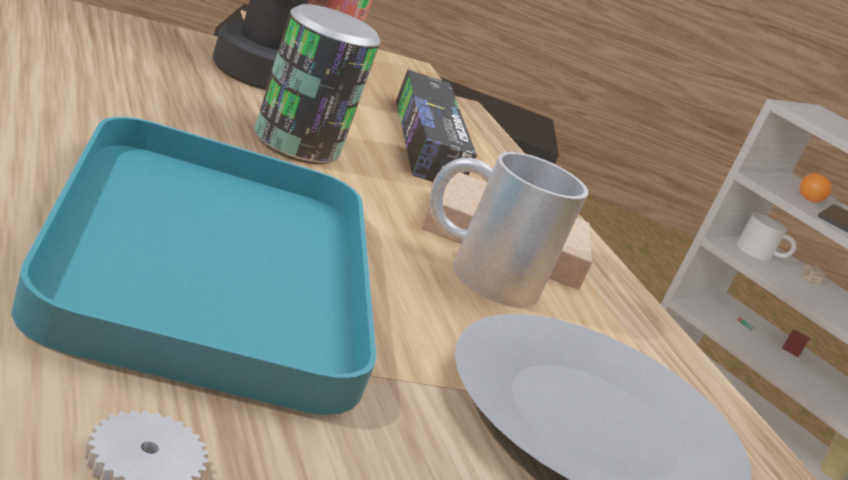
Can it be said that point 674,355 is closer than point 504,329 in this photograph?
No

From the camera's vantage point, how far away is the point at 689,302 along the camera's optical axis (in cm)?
241.1

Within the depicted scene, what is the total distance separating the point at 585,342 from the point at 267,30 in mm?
438

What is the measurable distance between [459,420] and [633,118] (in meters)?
3.39

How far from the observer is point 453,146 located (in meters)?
0.90

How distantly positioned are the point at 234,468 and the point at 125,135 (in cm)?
33.5

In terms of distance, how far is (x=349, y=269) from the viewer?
27.61 inches

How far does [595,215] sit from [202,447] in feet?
11.21

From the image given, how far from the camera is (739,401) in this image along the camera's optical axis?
2.439 ft

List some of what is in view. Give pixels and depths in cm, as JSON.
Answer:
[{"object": "gear", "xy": [145, 449], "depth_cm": 47.2}, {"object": "tray", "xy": [205, 269], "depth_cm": 63.4}]

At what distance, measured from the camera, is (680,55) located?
3757 mm

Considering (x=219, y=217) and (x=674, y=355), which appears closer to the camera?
(x=219, y=217)

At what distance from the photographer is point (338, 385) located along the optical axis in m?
0.54

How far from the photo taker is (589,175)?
395.6 centimetres

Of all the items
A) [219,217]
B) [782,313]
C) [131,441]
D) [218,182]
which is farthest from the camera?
[782,313]

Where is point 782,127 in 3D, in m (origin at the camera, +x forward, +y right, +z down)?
(2.277, 0.774, -0.243)

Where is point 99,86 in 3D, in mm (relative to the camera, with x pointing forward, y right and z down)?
(837, -257, -122)

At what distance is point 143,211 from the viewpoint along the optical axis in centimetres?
67.1
